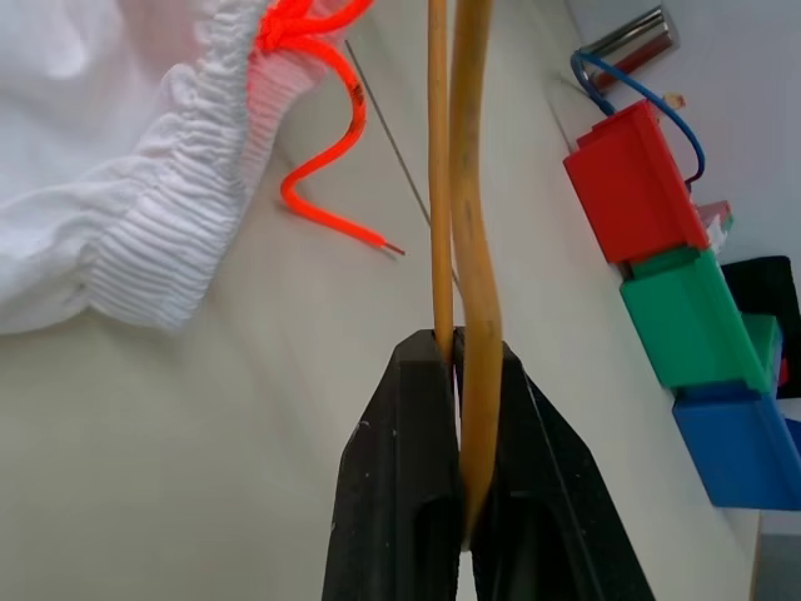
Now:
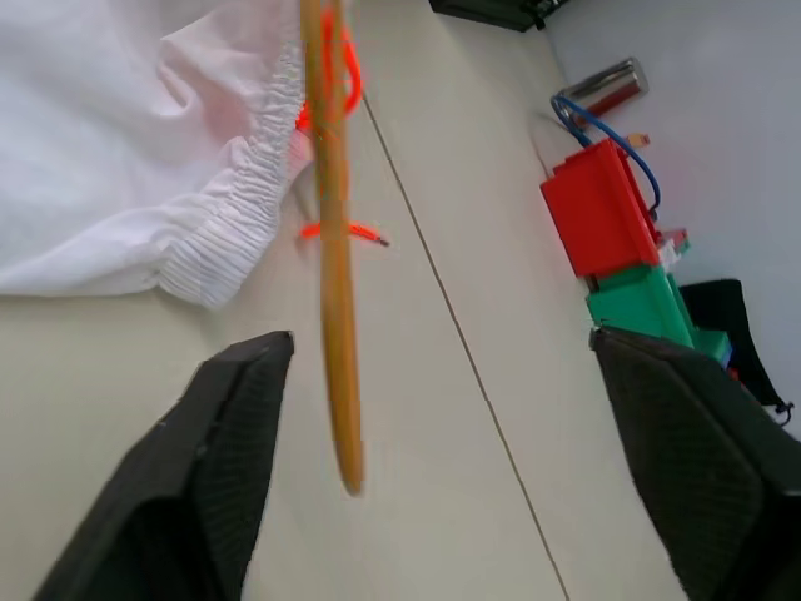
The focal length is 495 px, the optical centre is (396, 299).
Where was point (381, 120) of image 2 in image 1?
[377, 87]
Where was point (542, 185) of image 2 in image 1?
[566, 161]
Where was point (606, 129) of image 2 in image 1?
[640, 88]
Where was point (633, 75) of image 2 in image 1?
[664, 26]
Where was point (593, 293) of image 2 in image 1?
[628, 282]
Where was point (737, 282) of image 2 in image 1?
[786, 259]
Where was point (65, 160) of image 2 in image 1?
out of view
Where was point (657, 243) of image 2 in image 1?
[703, 221]
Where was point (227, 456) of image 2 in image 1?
on the gripper
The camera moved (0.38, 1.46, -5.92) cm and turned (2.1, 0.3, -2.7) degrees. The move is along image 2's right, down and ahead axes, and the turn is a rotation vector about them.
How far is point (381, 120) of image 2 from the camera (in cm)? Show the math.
Match in image 1: (377, 87)
Lens distortion: small
Corrected for the turn = (377, 87) rotated by (-2.1, -0.3, 2.7) degrees = (384, 107)
Parallax in y = 107 - 120 = -13 px
Pixels from centre = 107 - 299 = -192 px
Depth = (focal length * move down - pixels from centre * move ahead) / parallax = (495 * 1.46 - (-192) * (-5.92)) / (-13) = (722.7 - 1136.64) / (-13) = -413.94 / (-13) = 31.8 cm
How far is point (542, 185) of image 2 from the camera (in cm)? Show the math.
Match in image 1: (566, 161)
Lens distortion: small
Corrected for the turn = (566, 161) rotated by (-2.1, -0.3, 2.7) degrees = (567, 189)
Parallax in x = 567 - 542 = 25 px
Pixels from centre = 567 - 396 = 171 px
Depth = (focal length * move right - pixels from centre * move ahead) / parallax = (495 * 0.38 - 171 * (-5.92)) / 25 = (188.1 - (-1012.32)) / 25 = 1200.42 / 25 = 48.0 cm
